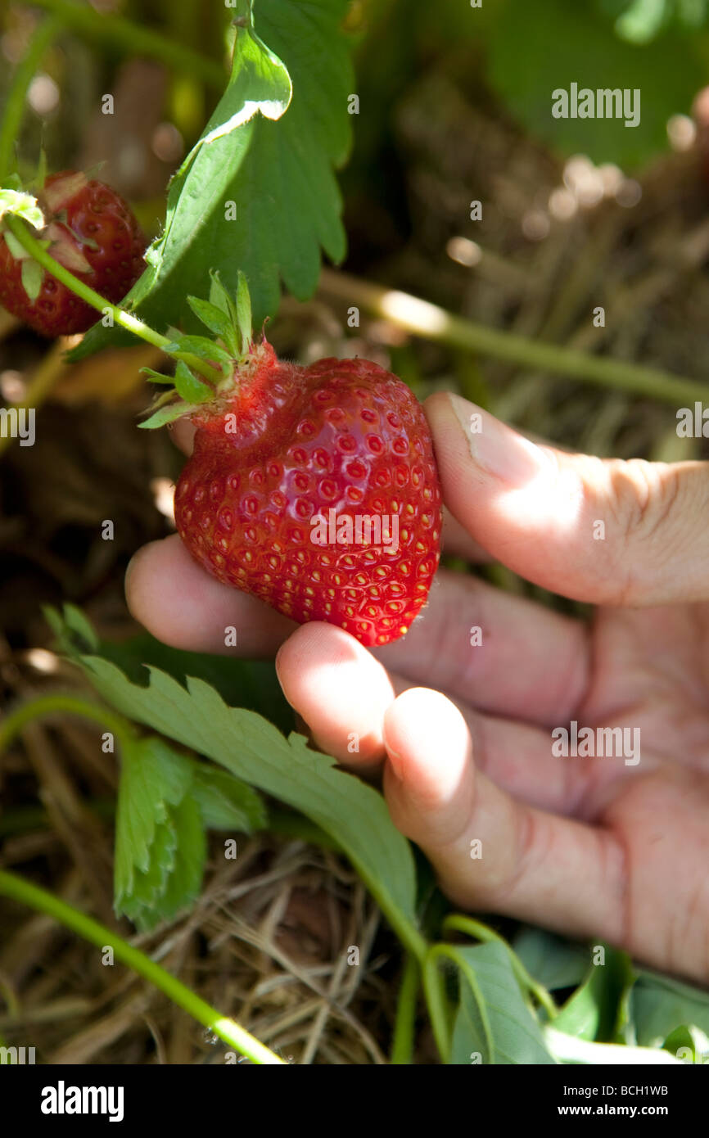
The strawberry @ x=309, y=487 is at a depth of 0.226 m.
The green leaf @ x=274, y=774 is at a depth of 0.245 m.
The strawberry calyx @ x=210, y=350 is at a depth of 0.220 m.
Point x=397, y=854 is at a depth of 0.257 m.
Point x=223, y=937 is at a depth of 0.269 m.
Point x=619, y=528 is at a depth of 0.254 m.
